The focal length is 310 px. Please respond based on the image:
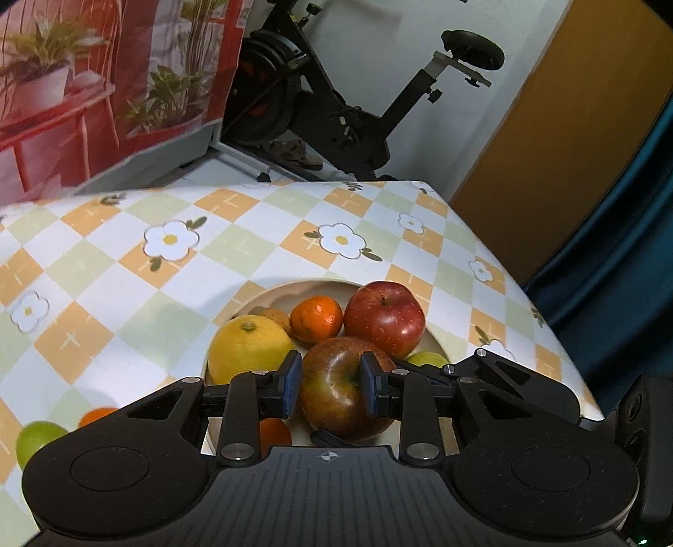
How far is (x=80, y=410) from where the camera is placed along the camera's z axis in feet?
0.493

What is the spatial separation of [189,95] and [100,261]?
2.805 ft

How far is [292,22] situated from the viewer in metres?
0.803

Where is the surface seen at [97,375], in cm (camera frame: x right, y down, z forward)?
(-16.4, 6.4, 17.1)

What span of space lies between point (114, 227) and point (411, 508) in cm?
32.3

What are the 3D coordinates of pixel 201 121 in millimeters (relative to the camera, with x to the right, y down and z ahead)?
(-457, -577, 942)

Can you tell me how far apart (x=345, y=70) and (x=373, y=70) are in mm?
122

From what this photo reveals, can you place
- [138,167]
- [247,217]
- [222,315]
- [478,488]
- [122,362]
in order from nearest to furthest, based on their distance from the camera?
[478,488], [122,362], [222,315], [247,217], [138,167]

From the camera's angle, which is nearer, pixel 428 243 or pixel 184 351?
pixel 184 351

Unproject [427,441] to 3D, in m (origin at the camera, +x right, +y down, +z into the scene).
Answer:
(0.022, 0.036, 0.063)

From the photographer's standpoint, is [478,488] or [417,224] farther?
[417,224]

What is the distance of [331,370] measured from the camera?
0.150 meters

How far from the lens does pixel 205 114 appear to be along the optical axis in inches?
36.77

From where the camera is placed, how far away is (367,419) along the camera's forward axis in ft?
0.460

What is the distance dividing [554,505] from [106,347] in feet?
0.838

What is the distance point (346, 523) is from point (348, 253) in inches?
11.76

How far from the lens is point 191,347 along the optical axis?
8.37 inches

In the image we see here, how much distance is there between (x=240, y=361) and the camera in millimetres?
160

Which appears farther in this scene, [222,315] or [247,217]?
[247,217]

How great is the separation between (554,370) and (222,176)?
3.853ft

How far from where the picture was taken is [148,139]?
76.7 centimetres

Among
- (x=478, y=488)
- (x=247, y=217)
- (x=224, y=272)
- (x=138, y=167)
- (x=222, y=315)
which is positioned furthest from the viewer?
(x=138, y=167)

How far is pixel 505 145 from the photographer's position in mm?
591
